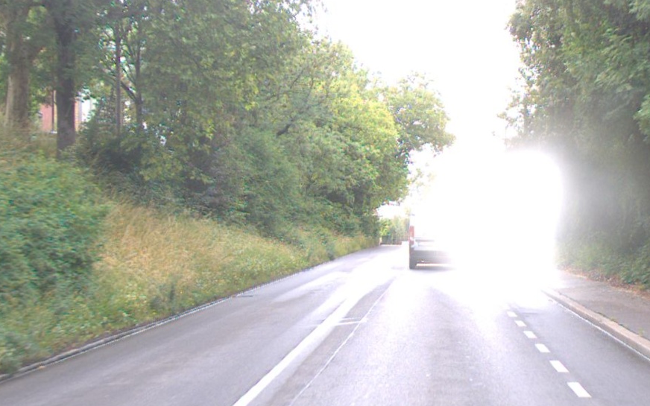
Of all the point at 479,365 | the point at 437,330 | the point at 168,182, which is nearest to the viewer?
the point at 479,365

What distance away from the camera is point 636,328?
16.7m

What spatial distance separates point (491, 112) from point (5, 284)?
3589cm

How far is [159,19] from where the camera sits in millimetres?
37957

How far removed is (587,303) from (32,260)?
10.4 metres

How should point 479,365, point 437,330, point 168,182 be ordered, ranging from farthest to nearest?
point 168,182, point 437,330, point 479,365

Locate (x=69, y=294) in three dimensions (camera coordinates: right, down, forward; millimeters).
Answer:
(-3838, 1324, 18741)

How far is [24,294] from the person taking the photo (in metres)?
17.6

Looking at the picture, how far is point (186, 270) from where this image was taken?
2617 centimetres

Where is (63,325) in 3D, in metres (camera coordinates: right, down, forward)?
(-3.53, 1.60, 16.88)

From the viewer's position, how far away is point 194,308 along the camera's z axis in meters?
25.6

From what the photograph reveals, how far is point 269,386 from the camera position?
12.1 m

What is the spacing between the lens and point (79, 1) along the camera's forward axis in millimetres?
27451

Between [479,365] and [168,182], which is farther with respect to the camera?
[168,182]

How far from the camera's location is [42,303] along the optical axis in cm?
1666

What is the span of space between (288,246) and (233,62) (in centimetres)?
1933

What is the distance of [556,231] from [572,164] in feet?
54.7

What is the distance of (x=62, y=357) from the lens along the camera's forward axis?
655 inches

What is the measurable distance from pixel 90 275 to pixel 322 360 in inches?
292

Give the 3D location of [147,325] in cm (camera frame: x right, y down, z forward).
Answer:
(-306, 203, 2133)

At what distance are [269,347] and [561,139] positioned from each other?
1835 centimetres

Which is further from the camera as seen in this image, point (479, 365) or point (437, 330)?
point (437, 330)
